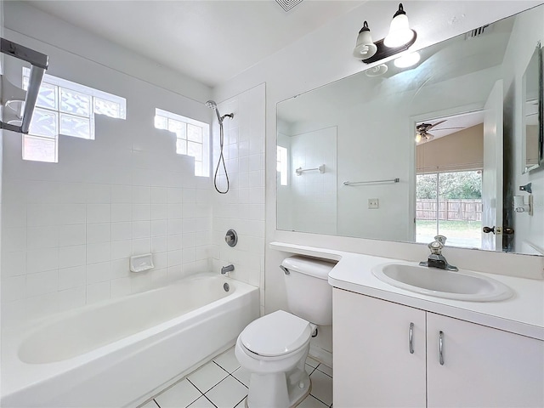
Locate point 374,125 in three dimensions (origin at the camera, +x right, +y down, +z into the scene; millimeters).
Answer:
(694, -532, 1483)

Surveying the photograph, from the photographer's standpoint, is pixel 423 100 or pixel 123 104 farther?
pixel 123 104

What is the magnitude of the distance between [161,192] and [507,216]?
2413 millimetres

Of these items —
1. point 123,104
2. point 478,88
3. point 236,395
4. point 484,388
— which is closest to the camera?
point 484,388

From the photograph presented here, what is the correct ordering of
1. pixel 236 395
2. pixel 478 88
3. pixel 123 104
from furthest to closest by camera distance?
pixel 123 104 → pixel 236 395 → pixel 478 88

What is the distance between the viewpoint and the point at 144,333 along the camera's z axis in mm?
1328

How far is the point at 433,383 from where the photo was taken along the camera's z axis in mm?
763

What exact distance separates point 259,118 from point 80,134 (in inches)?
55.9

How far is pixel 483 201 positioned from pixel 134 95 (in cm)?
257

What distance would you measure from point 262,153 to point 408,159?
1148mm

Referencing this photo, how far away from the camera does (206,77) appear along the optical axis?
228 centimetres

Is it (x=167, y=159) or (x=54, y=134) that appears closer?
(x=54, y=134)

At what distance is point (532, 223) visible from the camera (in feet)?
3.15

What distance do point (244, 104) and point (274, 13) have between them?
790mm

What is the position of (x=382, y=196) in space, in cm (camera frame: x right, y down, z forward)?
(73, -5, 145)

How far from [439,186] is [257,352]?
4.40 feet

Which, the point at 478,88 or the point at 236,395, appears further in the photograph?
the point at 236,395

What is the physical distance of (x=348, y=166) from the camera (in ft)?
5.31

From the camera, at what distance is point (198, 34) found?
1.68 metres

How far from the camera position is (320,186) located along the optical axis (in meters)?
1.79

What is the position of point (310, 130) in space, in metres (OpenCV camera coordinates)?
(0.32, -0.61, 1.81)

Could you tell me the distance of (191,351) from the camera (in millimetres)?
1509

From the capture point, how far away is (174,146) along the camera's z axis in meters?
2.16
